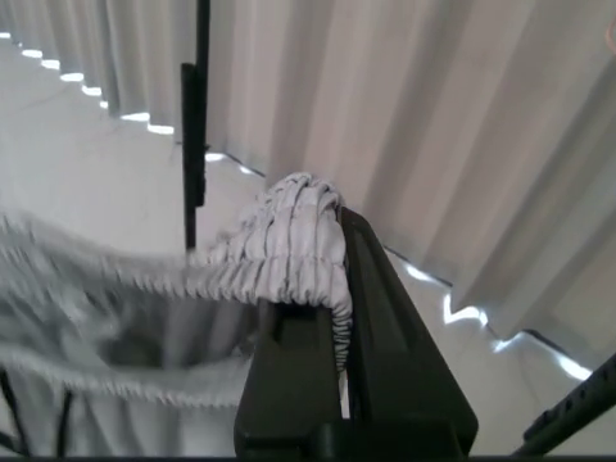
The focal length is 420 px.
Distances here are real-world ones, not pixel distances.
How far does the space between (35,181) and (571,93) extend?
5.666ft

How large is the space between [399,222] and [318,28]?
67.7 centimetres

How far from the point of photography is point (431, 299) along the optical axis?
1398 millimetres

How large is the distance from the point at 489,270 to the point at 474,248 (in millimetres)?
89

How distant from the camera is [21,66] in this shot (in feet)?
7.083

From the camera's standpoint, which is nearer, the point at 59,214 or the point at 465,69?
the point at 465,69

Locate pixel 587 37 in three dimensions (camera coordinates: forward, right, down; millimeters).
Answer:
(907, 603, -418)

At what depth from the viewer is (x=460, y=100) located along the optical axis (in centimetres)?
113.2

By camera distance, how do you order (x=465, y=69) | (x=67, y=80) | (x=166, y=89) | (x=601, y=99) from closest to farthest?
(x=601, y=99), (x=465, y=69), (x=166, y=89), (x=67, y=80)

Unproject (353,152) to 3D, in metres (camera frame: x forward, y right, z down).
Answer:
(1.405, 0.152, -0.266)

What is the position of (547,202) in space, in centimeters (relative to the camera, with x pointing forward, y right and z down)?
(108.6, 61.8, -7.5)

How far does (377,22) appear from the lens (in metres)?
1.163

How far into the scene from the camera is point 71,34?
1.966 metres

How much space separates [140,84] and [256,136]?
0.670 metres

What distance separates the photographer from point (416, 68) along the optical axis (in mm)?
1135

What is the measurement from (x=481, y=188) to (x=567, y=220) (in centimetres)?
23.2

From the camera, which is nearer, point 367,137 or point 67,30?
point 367,137

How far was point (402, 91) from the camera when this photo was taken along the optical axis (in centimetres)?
117.3

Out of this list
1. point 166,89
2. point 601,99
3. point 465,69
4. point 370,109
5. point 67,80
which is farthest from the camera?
point 67,80

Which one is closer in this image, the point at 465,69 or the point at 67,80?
the point at 465,69

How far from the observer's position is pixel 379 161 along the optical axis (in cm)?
130.7

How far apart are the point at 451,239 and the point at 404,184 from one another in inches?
9.02

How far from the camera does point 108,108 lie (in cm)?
196.2
